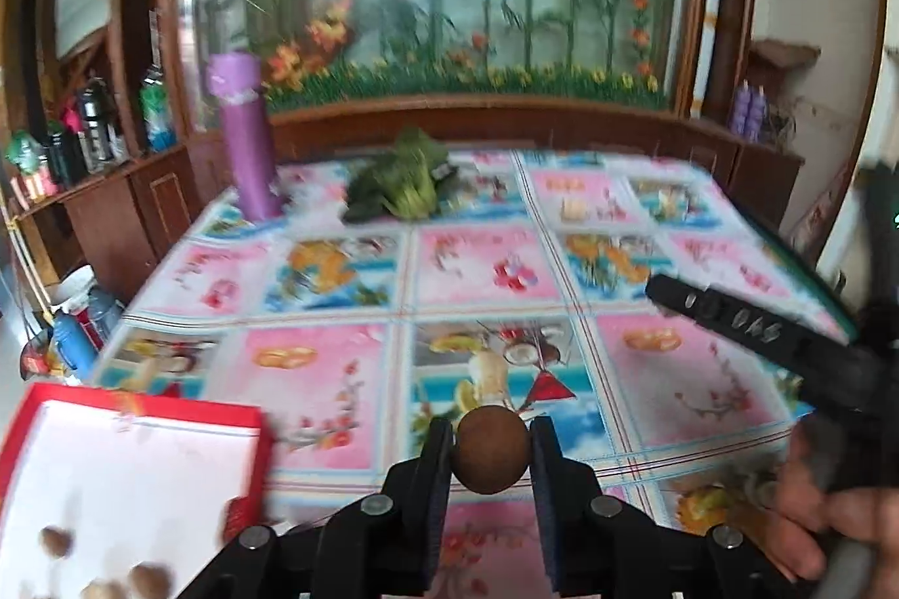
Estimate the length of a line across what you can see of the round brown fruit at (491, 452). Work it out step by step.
Real size ≈ 2.6 cm
Edges: (491, 405), (491, 494)
Size in the image = 494 - 405 = 89 px
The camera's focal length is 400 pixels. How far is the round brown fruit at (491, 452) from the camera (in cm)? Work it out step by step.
Distance from the camera = focal length * real size / size in the image = 400 * 2.6 / 89 = 11.7 cm
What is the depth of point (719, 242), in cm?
44.9
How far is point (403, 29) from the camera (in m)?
1.005
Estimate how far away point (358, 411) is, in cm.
24.9
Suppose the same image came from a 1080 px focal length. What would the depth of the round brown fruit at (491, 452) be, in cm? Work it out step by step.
Distance from the camera = focal length * real size / size in the image = 1080 * 2.6 / 89 = 31.6 cm
